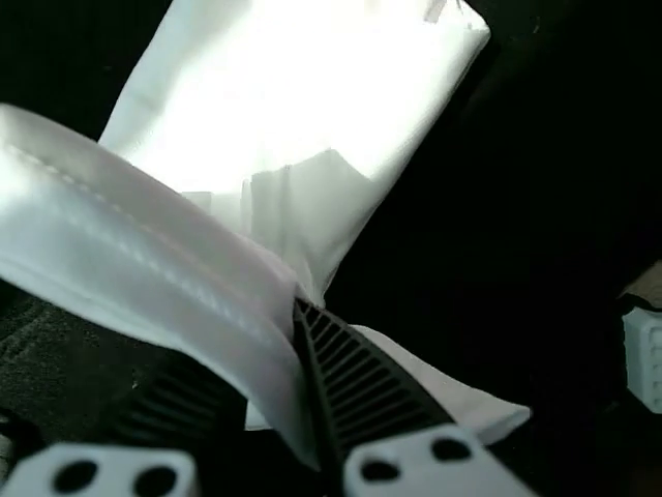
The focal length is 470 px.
Prompt: Need depth of the point at (58,399) from the camera.
Response: 0.245 m.

Prompt: Check whether the distance from the camera to the point at (461,47) exceeds 0.096 m. Yes or no?
Response: Yes.

Prompt: Roughly how far is the point at (340,174) from the point at (86,387) in the actual scene?
Response: 0.169 m.

Prompt: i need the depth for the point at (112,105)
Response: 0.212 m.

Prompt: Which lies at the greater depth: the point at (237,380) or the point at (268,146)?
Response: The point at (268,146).

Prompt: Would you say the point at (86,387) sits under 0.6 m away from the camera? Yes or no?
Response: Yes.

Prompt: The point at (340,174) is how far from the camera?
Response: 0.213 m.

Prompt: I'd like to know the distance between the point at (461,47) and the point at (112,105).
Response: 0.155 m.

